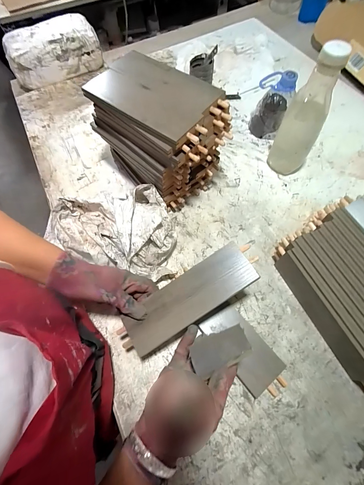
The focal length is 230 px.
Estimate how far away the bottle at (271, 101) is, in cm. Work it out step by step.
Opposite edges: (285, 70), (266, 139)
Real size ≈ 15.7 cm
Size in pixels = √((285 − 266)² + (139 − 70)²) = 72 px
Distance = focal length × real size ÷ size in pixels = 230 × 15.7 ÷ 72 = 50.2 cm
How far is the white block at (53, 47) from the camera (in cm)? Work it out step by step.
Opposite edges: (8, 64), (97, 36)
Real size ≈ 26.6 cm
Size in pixels = √((97 − 8)² + (64 − 36)²) = 93 px
Distance = focal length × real size ÷ size in pixels = 230 × 26.6 ÷ 93 = 65.8 cm
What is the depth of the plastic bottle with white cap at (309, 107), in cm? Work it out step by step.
Opposite edges: (341, 40), (278, 173)
Real size ≈ 26.8 cm
Size in pixels = √((341 − 278)² + (173 − 40)²) = 147 px
Distance = focal length × real size ÷ size in pixels = 230 × 26.8 ÷ 147 = 41.9 cm
